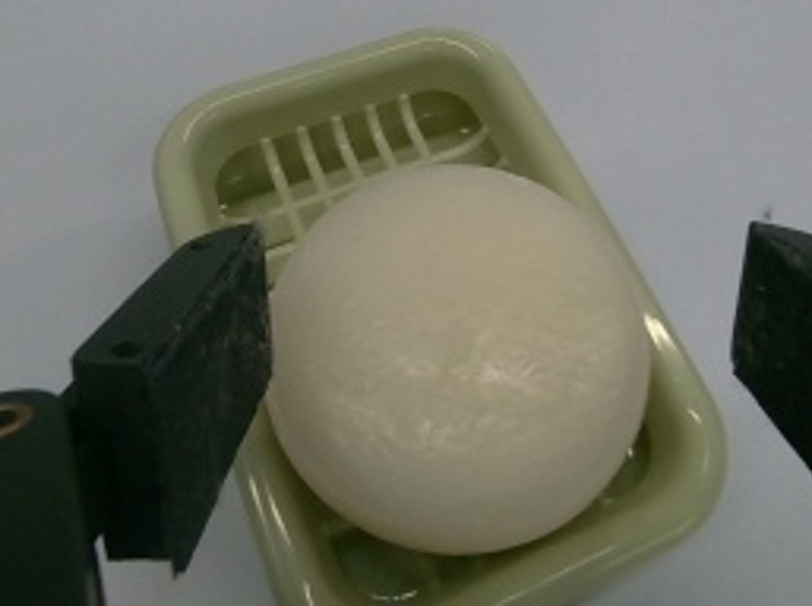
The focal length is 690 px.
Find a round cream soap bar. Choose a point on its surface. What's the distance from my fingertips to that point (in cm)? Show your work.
Where the fingertips would meet: at (492, 266), depth ≈ 11.2 cm
Round cream soap bar: at (466, 361), depth ≈ 11.0 cm
Ahead = object depth - fingertip depth = 11.0 - 11.2 = -0.2 cm
Right of the fingertips ≈ -0.4 cm
Down from the fingertips ≈ 1.5 cm
Straight-line distance = √(ahead² + right² + down²) = √((-0.2)² + (-0.4)² + 1.5²) = 1.6 cm
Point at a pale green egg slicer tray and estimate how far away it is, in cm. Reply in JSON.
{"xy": [418, 99], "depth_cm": 16.8}
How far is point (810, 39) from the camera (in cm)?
20.8
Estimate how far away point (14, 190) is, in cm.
17.6
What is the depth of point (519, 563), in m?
0.114
